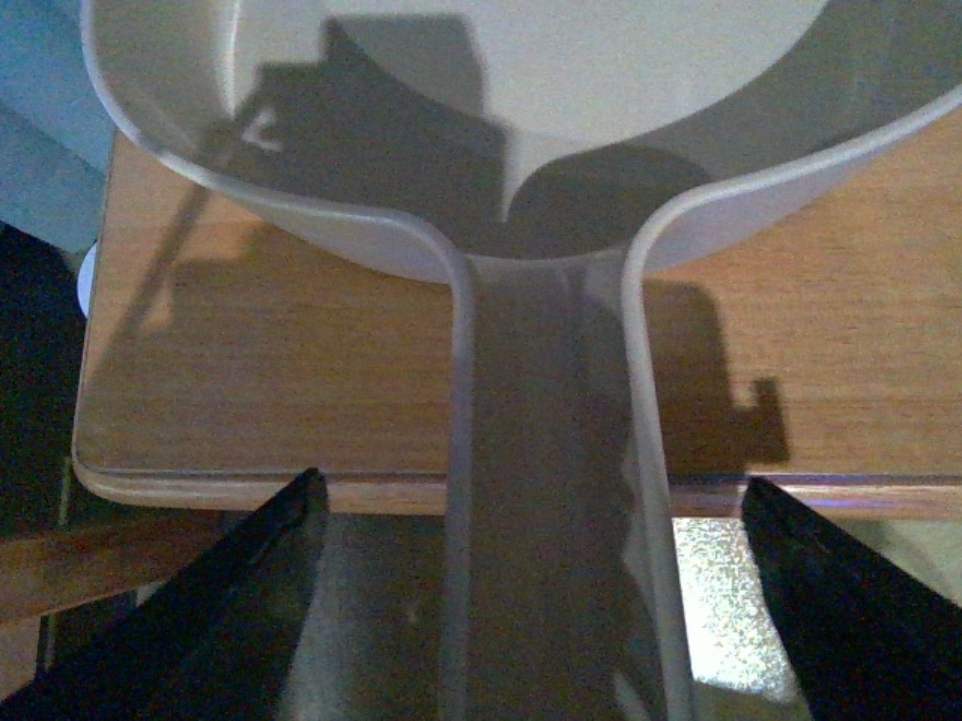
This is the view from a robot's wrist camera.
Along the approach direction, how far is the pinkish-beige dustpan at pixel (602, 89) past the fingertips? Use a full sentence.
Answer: Along where the gripper points, the separation between its tips and the pinkish-beige dustpan at pixel (602, 89) is 11.4 centimeters.
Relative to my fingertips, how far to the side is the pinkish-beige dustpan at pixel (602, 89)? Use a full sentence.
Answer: The arm's lateral step to align the jaws with the pinkish-beige dustpan at pixel (602, 89) is 2.7 centimeters to the right.
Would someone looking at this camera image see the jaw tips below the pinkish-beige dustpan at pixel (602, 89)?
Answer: Yes.
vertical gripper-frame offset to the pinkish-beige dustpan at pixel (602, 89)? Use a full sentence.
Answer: The vertical component of the pinkish-beige dustpan at pixel (602, 89)'s offset from the gripper axis, in the wrist image, is 5.3 centimeters up.
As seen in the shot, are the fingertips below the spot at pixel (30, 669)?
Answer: No.
